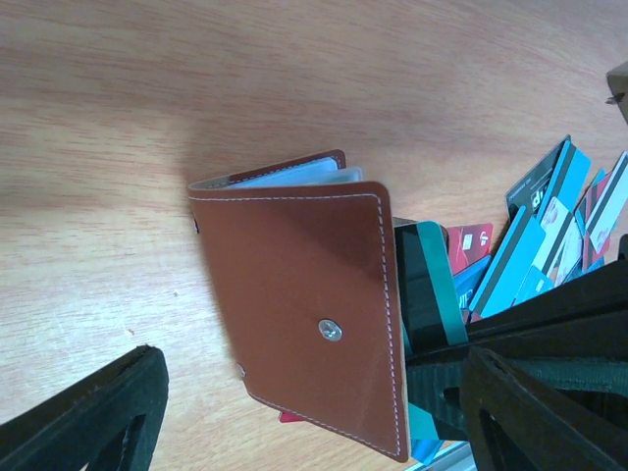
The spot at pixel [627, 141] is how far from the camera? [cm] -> Approximately 35.1 cm.
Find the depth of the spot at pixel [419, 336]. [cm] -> Approximately 12.6 cm.
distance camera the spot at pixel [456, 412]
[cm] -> Approximately 12.0 cm.
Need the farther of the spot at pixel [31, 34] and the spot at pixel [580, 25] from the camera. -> The spot at pixel [580, 25].
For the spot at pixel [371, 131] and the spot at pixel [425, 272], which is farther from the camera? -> The spot at pixel [371, 131].
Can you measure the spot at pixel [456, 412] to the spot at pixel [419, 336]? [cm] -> Approximately 2.6 cm.
